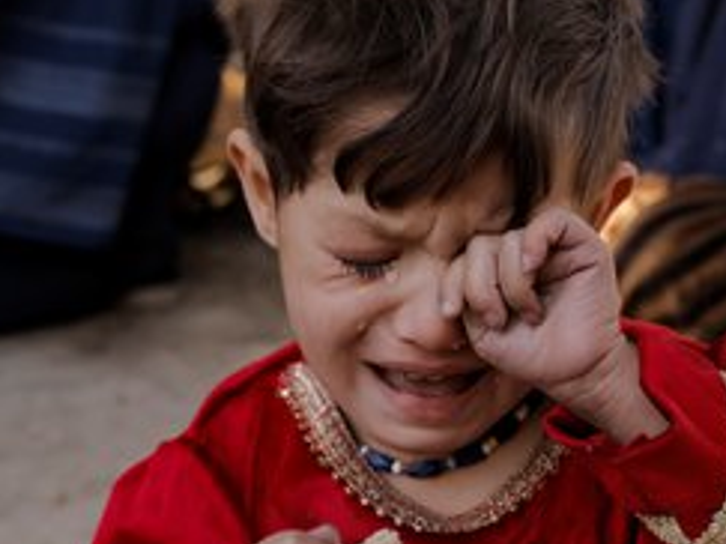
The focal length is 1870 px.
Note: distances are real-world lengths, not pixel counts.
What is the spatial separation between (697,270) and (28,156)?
1.65 m

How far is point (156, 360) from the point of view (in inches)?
149

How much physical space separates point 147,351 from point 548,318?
113 inches

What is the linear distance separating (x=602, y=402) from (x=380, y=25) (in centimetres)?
25

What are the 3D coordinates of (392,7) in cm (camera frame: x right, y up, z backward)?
(2, 15, -107)

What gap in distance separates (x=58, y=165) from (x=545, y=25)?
10.0 ft

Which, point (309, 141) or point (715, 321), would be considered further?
point (715, 321)

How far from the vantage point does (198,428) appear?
129cm

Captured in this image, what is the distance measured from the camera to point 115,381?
12.0ft

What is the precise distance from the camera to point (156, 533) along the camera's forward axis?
1.24 m

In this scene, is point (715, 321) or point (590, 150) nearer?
point (590, 150)

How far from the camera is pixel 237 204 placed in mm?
4920

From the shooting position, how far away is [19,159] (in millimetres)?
4034

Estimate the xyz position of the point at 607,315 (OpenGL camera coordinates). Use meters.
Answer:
(0.14, -0.02, -1.05)

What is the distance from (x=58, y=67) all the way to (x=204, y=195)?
85cm

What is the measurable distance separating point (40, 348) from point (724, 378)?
2942 mm

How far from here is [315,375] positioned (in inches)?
49.4

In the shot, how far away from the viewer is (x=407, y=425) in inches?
46.6

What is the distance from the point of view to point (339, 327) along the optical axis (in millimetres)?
1144

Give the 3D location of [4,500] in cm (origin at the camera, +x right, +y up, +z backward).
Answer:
(-58, -37, -304)
